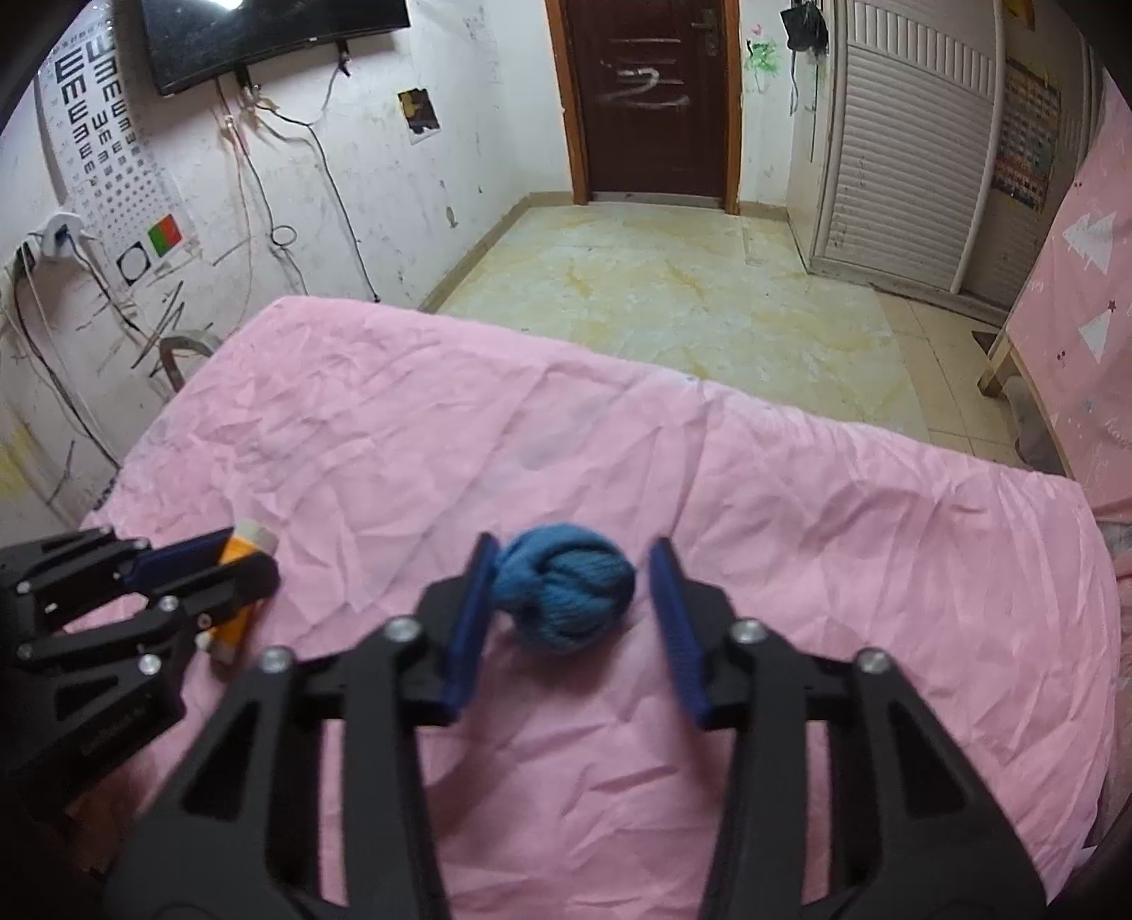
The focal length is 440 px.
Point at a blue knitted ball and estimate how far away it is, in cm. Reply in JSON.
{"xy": [567, 586], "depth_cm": 9.9}
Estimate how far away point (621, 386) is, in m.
0.17
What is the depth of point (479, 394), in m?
0.17
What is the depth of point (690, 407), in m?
0.16
